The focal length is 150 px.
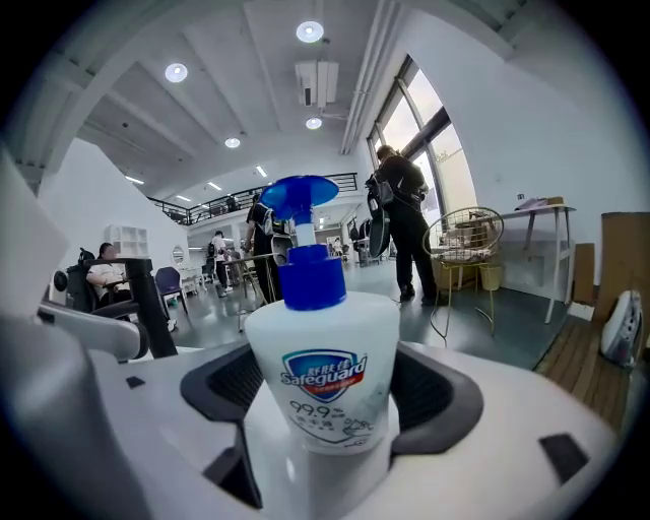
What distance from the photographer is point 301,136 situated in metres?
4.748

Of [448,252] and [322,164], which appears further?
[322,164]

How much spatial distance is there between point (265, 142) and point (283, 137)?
74.3cm

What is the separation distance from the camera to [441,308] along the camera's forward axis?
42.68 inches

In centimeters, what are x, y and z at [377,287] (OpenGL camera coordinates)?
(70.7, -27.7, -201.3)

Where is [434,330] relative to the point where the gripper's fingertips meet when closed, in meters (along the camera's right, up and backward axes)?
(0.714, -0.356, -0.728)

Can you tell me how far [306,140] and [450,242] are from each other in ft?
19.860

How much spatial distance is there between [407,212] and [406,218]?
52 millimetres

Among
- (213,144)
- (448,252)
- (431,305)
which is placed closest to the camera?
(448,252)

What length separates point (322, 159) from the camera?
17.769ft

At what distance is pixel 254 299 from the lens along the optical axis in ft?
7.684

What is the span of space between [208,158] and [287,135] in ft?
11.299

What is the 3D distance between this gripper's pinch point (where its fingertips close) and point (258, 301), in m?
2.355

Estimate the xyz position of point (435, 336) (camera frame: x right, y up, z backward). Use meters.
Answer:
(0.673, -0.423, -0.777)

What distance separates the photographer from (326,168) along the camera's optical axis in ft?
18.459

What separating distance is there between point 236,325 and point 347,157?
6701 mm

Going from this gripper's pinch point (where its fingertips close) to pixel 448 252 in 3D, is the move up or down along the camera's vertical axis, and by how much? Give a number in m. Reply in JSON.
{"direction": "up", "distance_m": 0.140}

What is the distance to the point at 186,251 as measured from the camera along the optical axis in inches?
149.53

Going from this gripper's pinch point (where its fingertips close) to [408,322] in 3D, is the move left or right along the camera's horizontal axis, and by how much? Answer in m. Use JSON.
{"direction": "right", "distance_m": 0.627}

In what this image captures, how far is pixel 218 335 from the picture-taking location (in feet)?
3.921

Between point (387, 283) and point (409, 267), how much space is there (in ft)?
2.513

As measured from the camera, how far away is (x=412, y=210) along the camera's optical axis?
1.116 m

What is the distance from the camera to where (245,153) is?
16.162 feet

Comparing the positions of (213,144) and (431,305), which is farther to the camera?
(213,144)

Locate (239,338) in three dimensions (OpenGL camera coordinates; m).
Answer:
(-0.720, -0.598, -1.128)

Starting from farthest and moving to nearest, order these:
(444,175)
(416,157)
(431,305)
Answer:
(416,157) > (444,175) > (431,305)

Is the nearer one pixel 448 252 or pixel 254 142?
pixel 448 252
